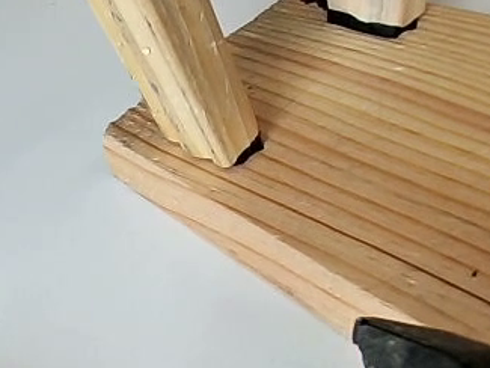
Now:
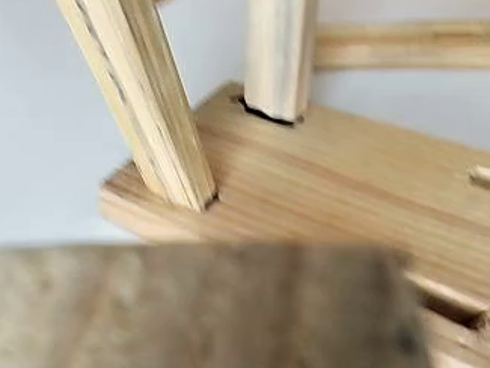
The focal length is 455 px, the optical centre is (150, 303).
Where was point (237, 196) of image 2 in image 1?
[291, 145]
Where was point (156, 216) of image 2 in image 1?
[169, 174]
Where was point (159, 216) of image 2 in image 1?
[172, 174]
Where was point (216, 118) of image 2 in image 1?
[279, 32]
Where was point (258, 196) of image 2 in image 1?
[325, 144]
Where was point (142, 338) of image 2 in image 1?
moved
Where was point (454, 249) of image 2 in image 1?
out of view
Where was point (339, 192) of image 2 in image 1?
[463, 137]
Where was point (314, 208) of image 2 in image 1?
[414, 164]
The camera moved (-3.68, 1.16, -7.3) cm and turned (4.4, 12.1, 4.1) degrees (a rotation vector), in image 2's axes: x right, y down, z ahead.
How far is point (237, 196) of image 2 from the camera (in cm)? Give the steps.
Same point in image 1: (291, 145)
Lens distortion: small
Corrected for the turn = (291, 145) rotated by (-4.4, -12.1, -4.1) degrees = (179, 183)
Shift in x = 179 − 237 = -58 px
Pixels from centre = 179 − 150 = 29 px
Depth = (focal length × move right − pixels from centre × move ahead) / shift = (455 × (-3.68) − 29 × (-7.3)) / (-58) = (-1674.4 − (-211.7)) / (-58) = -1462.7 / (-58) = 25.2 cm
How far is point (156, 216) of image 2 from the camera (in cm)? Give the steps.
Same point in image 1: (169, 174)
Lens distortion: small
Corrected for the turn = (169, 174) rotated by (-4.4, -12.1, -4.1) degrees = (65, 212)
Shift in x = 65 − 156 = -91 px
Pixels from centre = 65 − 150 = -85 px
Depth = (focal length × move right − pixels from centre × move ahead) / shift = (455 × (-3.68) − (-85) × (-7.3)) / (-91) = (-1674.4 − 620.5) / (-91) = -2294.9 / (-91) = 25.2 cm
